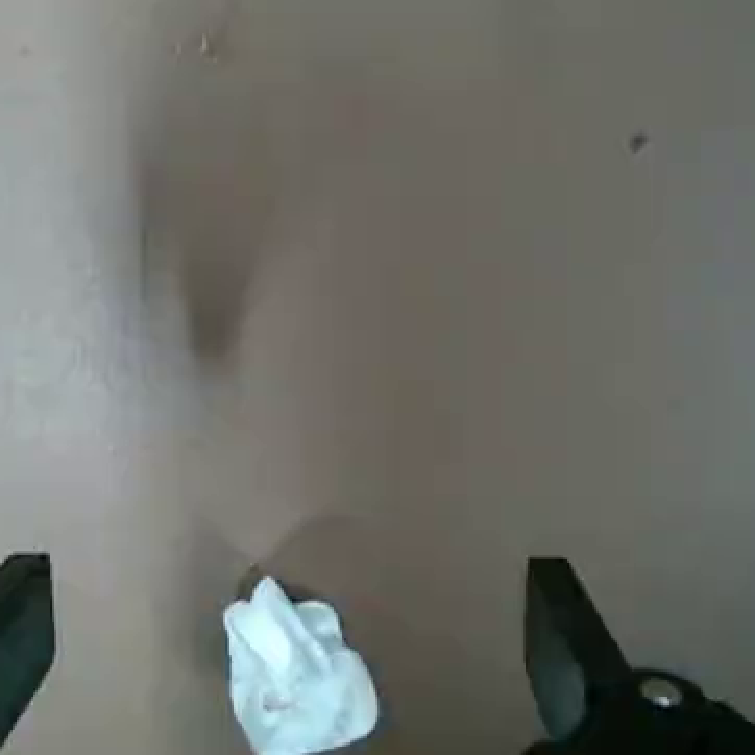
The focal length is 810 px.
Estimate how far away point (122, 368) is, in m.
0.199
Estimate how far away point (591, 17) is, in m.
0.178
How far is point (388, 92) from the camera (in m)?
0.182
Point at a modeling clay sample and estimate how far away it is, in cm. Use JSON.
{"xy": [299, 678], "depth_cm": 20.7}
